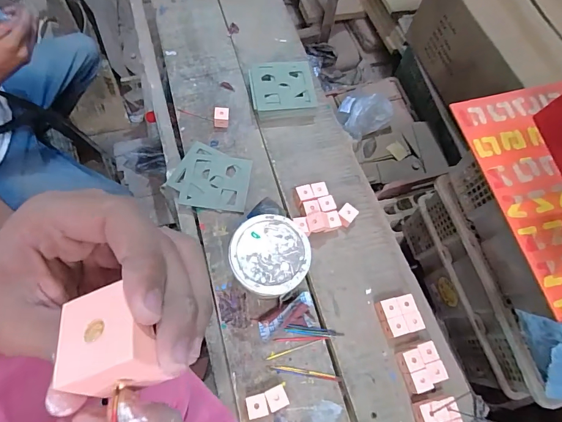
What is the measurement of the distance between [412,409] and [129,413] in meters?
0.63

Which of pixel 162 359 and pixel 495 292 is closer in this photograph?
pixel 162 359

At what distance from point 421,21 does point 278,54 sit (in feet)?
2.02

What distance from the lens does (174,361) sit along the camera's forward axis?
0.13 m

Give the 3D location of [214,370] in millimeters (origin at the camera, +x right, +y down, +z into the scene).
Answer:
(-117, 279, 654)

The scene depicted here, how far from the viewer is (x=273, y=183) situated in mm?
786

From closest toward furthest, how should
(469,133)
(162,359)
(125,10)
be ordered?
1. (162,359)
2. (469,133)
3. (125,10)

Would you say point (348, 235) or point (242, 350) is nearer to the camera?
point (242, 350)

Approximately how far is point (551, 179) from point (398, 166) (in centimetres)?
65.2

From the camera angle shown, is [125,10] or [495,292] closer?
[495,292]

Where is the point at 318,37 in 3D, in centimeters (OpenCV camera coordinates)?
(17.3, -79.7, 167.3)

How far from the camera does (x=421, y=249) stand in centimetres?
103.6

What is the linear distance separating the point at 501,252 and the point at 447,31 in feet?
2.50

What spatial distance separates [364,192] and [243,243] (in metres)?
0.33

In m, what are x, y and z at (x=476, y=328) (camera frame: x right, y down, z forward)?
(0.450, 0.269, 0.880)

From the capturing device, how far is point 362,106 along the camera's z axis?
1.25 meters

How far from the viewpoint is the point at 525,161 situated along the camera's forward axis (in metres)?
0.69

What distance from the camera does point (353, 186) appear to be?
0.80 meters

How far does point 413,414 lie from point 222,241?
44.3 centimetres

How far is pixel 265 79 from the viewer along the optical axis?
0.85 metres

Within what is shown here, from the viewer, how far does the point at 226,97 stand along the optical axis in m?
0.88

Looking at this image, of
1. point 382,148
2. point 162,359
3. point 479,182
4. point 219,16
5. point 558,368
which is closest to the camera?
point 162,359

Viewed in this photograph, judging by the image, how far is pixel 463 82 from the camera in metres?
1.16
